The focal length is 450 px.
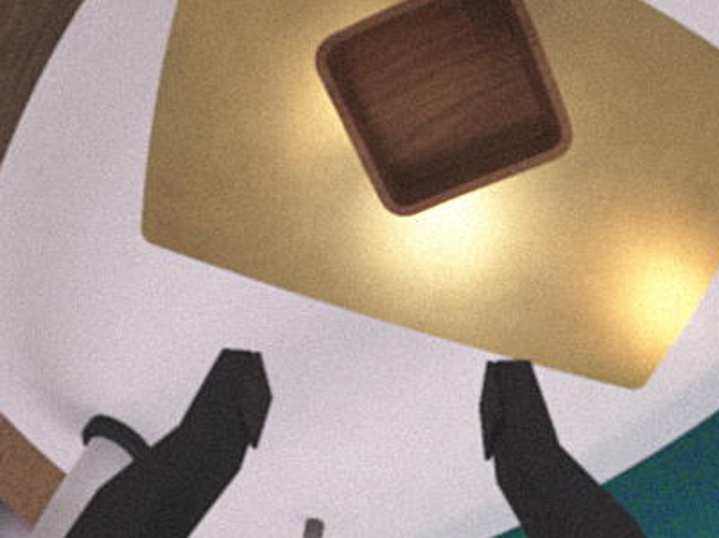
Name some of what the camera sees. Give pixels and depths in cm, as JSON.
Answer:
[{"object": "cap", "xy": [314, 531], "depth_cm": 42.1}, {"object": "tray", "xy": [445, 92], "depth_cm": 24.1}]

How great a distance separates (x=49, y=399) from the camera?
0.429m

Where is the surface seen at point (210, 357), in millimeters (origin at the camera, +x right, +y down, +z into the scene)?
(-123, 72, 354)

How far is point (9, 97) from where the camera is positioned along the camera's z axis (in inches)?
23.03

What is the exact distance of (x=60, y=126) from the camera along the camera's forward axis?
0.286 metres

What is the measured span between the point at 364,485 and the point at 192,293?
23.8cm

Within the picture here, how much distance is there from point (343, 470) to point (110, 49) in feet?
1.298

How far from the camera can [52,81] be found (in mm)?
271

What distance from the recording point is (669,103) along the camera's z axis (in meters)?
0.220

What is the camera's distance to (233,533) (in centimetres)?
48.1

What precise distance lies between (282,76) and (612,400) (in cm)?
34.7

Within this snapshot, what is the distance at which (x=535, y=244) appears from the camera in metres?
0.275

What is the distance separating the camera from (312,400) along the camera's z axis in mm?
358

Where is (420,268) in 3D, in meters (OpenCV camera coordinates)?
(0.040, -0.001, 0.293)
